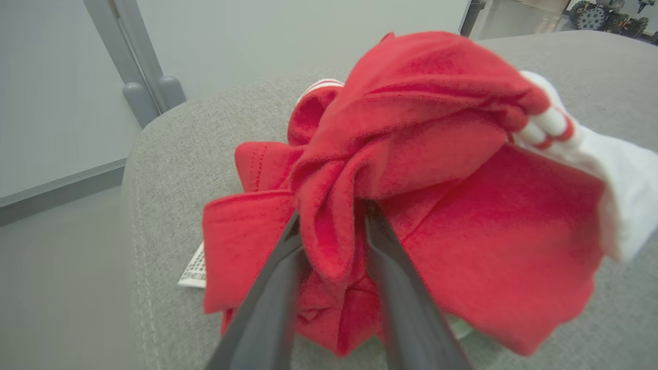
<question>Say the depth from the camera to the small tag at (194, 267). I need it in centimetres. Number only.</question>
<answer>13.2</answer>
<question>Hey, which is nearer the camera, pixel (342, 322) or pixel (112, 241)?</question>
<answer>pixel (342, 322)</answer>
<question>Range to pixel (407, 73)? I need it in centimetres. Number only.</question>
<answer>7.8</answer>
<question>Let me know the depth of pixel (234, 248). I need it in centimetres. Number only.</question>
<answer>9.6</answer>
